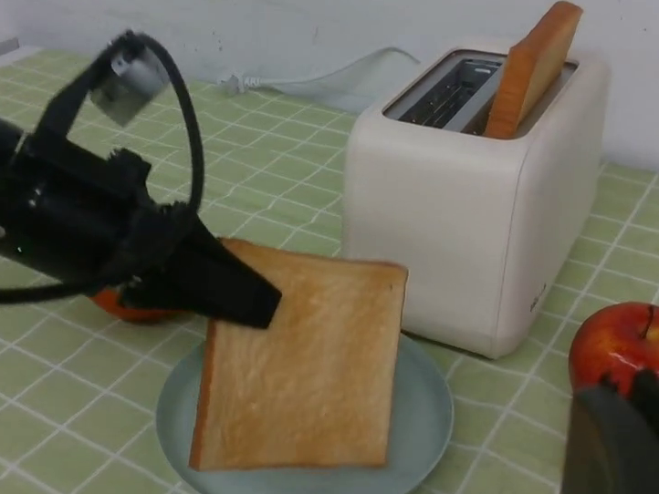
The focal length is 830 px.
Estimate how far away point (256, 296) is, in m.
0.423
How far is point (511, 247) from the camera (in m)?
0.505
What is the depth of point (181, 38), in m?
1.116
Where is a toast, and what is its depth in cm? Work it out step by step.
Position in the image: (299, 375)
Edge pixels: (287, 466), (315, 255)
Apparent size = √((315 − 287)² + (466 − 255)²) = 213 px
Real size ≈ 11.7 cm
Distance = focal length × real size ÷ apparent size = 830 × 11.7 ÷ 213 = 45.6 cm
